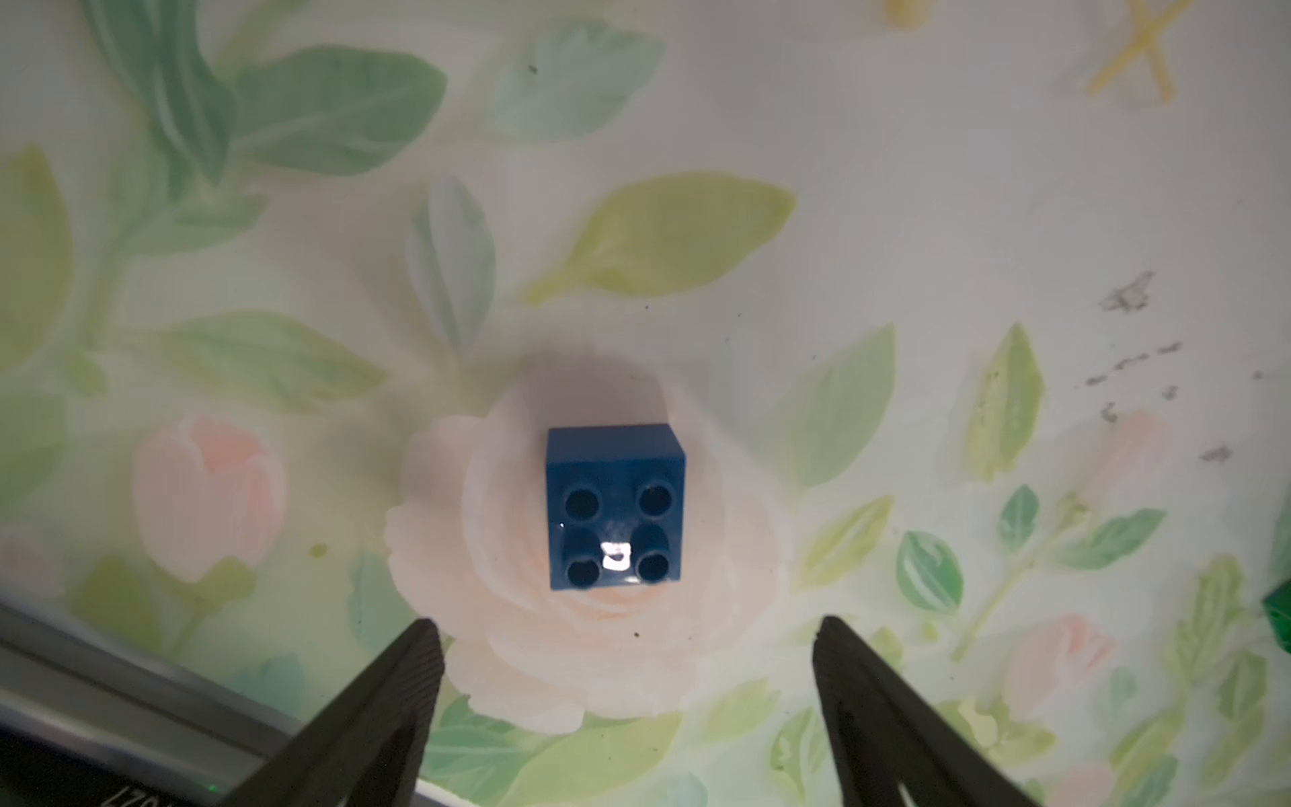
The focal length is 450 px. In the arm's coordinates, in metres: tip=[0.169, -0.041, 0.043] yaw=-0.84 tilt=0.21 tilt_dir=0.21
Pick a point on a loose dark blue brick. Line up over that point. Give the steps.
Loose dark blue brick: at (614, 510)
Going straight down, the gripper lands at: (624, 589)
Gap right in the image ≈ -0.002 m
Gap up in the image ≈ 0.020 m
Image right, in the arm's axes = (cos(yaw), sin(yaw)) = (cos(-0.84), sin(-0.84)) = (0.667, -0.745)
Image up, in the arm's axes = (-sin(yaw), cos(yaw)) = (0.745, 0.667)
Move = gap right × image right + gap up × image up = -0.002 × (0.667, -0.745) + 0.020 × (0.745, 0.667) = (0.014, 0.015) m
Target = tip + move = (0.169, -0.041) + (0.014, 0.015) = (0.183, -0.026) m
Distance to move = √(0.014² + 0.015²) = 0.021 m
Lined up to begin with (within 0.02 m)? 0.021 ≥ 0.02, so no
